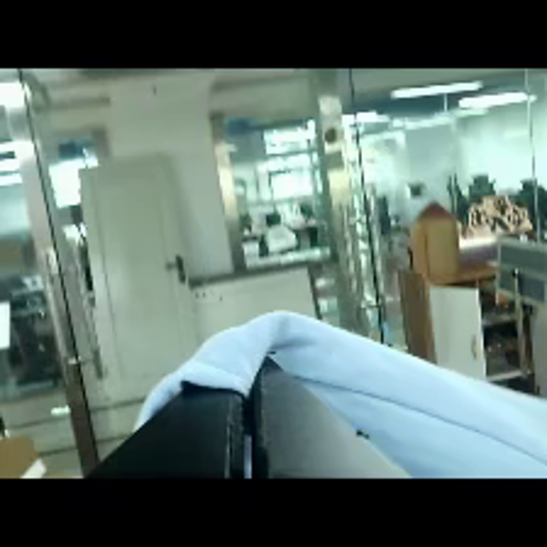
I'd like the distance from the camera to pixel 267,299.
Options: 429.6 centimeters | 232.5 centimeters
232.5 centimeters

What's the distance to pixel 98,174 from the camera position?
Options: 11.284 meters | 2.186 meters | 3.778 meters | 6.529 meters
2.186 meters

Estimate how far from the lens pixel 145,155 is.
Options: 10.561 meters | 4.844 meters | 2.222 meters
2.222 meters

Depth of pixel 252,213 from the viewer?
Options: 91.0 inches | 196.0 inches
91.0 inches

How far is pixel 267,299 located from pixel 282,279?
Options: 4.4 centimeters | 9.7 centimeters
9.7 centimeters

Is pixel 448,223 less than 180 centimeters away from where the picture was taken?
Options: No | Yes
No

